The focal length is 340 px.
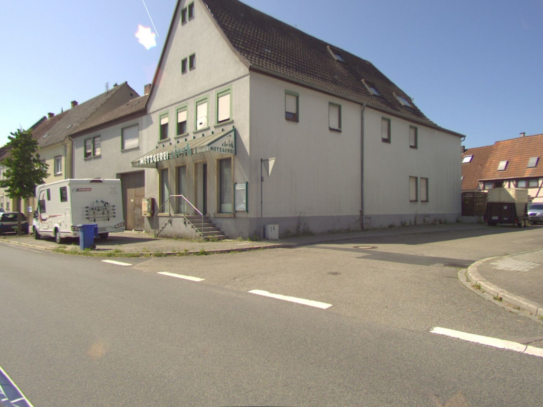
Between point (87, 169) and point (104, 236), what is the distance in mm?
10223

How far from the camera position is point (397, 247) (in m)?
11.5

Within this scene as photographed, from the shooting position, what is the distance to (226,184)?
15.3 m

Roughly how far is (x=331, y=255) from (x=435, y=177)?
680 inches

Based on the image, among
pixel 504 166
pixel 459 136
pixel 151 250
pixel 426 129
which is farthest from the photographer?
pixel 504 166

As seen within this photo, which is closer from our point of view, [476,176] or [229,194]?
[229,194]

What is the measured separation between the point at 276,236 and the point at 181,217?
424 centimetres

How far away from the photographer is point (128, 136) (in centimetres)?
2104

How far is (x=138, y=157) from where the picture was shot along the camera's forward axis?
65.8ft

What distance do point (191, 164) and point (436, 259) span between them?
452 inches

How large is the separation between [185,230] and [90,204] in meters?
4.37

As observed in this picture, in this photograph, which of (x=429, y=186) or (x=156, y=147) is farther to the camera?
(x=429, y=186)

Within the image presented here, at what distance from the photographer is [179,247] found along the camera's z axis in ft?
39.9

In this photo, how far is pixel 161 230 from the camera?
1822 centimetres

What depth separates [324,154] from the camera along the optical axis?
1662 centimetres

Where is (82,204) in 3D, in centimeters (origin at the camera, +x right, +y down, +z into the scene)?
(-815, 4, 1431)

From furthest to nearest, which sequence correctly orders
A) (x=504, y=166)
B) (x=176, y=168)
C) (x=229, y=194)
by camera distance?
(x=504, y=166), (x=176, y=168), (x=229, y=194)

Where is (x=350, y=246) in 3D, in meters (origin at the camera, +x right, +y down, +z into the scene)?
(2.81, 1.48, 12.27)

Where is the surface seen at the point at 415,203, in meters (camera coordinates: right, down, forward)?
(9.24, 0.00, 22.19)

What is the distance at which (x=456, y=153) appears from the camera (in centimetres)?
2637

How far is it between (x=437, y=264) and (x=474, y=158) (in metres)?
47.7

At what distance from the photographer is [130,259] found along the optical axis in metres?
10.1

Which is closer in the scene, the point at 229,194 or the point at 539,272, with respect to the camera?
the point at 539,272
